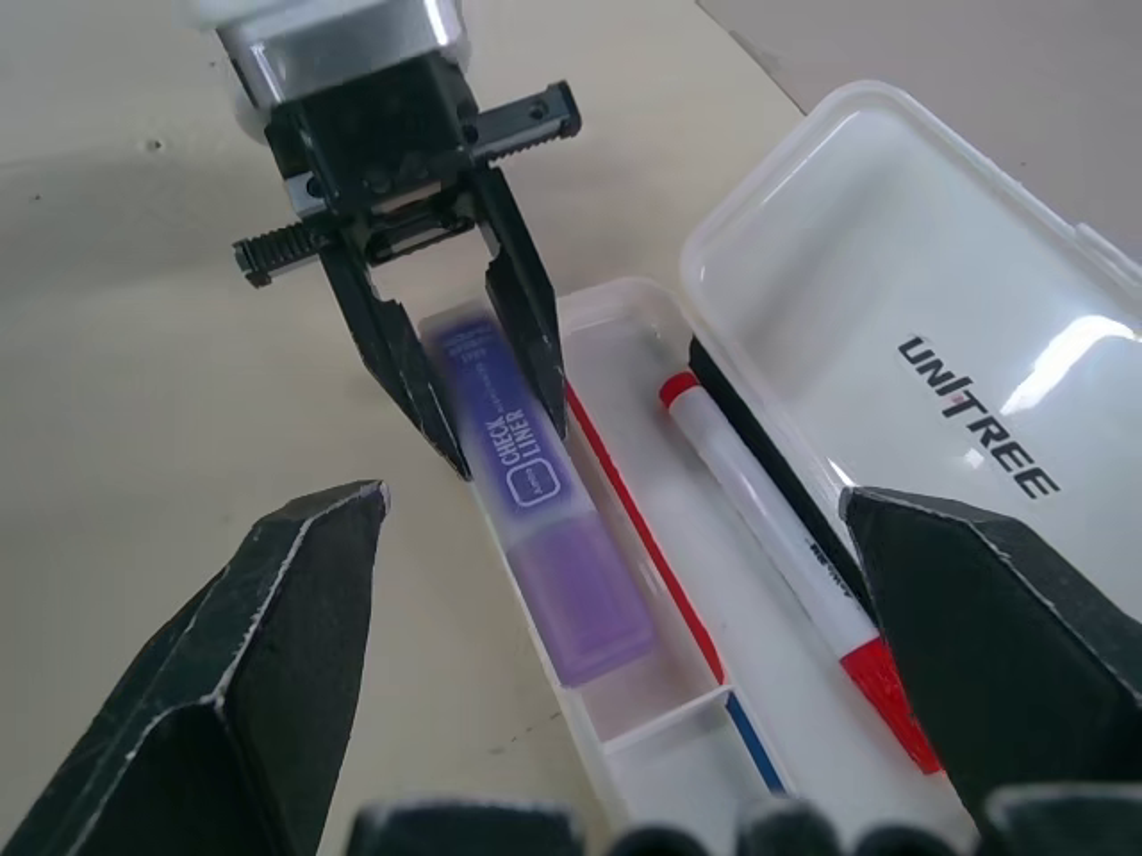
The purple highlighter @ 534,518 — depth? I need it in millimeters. 174
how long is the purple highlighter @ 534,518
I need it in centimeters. 11
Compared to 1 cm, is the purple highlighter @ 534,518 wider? yes
